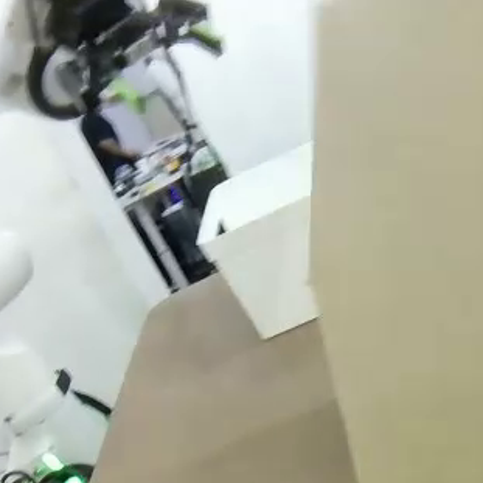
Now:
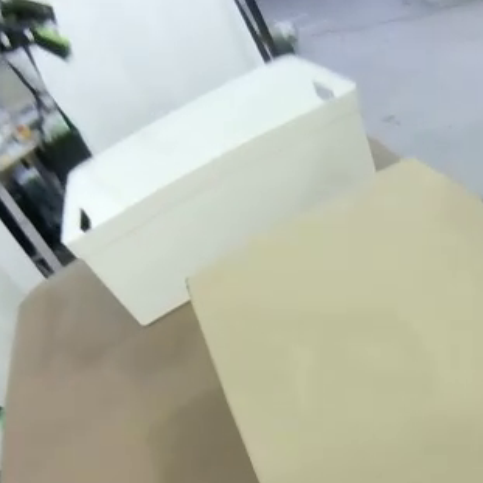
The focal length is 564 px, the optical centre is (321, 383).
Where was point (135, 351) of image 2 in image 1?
[254, 362]
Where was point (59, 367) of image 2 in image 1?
[176, 370]
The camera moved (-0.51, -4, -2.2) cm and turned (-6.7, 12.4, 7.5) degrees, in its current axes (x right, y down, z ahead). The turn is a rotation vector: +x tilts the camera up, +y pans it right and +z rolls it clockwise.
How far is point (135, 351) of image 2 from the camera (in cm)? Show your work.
Same point in image 1: (254, 362)
Lens distortion: too large to triangulate
Depth ≈ 61.5 cm
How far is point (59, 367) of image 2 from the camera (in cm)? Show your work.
Same point in image 1: (176, 370)
Lens distortion: too large to triangulate
Depth ≈ 65.9 cm
